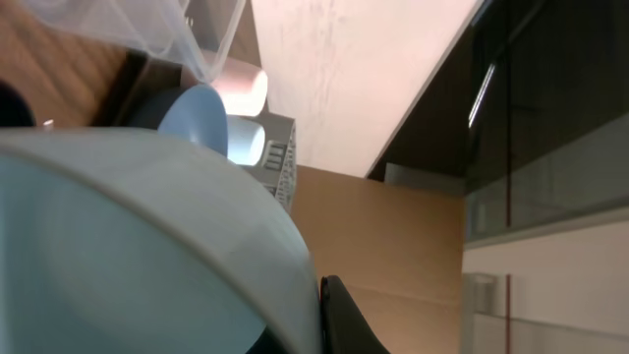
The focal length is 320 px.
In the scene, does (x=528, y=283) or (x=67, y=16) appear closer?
(x=67, y=16)

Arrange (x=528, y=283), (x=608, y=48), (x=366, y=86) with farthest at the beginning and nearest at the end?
1. (x=528, y=283)
2. (x=608, y=48)
3. (x=366, y=86)

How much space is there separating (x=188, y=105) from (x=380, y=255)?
1008mm

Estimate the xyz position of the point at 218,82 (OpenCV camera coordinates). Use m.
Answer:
(-0.109, -0.106, 0.352)

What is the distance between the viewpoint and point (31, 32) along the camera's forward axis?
0.178 meters

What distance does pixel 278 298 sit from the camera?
0.063 metres

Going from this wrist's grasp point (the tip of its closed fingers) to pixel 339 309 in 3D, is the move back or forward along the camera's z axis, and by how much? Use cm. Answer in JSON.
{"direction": "back", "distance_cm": 2.5}

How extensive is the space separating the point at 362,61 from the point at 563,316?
5.621ft

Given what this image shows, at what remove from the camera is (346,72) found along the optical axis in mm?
675

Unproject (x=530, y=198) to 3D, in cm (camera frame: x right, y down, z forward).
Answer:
(114.5, 10.9, 170.3)

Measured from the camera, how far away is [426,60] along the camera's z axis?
1.989ft

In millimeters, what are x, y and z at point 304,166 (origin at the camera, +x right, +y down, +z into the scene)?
(-52, -44, 1262)

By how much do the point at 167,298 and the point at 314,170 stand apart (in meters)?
1.140

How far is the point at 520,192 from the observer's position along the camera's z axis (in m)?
1.782

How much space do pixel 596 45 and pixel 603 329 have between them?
1.248 metres

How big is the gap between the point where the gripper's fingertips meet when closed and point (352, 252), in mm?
1122

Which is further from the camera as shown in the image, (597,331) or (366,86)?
(597,331)

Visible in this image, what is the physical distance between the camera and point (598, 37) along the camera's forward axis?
141.4cm

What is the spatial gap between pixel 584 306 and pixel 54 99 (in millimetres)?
1955

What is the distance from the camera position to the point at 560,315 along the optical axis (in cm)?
156.6

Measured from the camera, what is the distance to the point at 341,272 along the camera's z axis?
1159 millimetres

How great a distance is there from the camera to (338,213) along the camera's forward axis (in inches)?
48.14

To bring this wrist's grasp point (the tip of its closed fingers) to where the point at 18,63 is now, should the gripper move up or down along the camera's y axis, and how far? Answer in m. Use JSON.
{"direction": "up", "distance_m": 0.097}

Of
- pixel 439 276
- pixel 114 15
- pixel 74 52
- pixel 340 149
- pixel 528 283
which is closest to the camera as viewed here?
pixel 114 15

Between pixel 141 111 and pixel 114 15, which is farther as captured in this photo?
pixel 141 111

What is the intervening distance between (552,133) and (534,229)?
50.6cm

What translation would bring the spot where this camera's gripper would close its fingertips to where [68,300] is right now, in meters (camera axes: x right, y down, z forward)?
(-0.087, 0.010, 0.017)
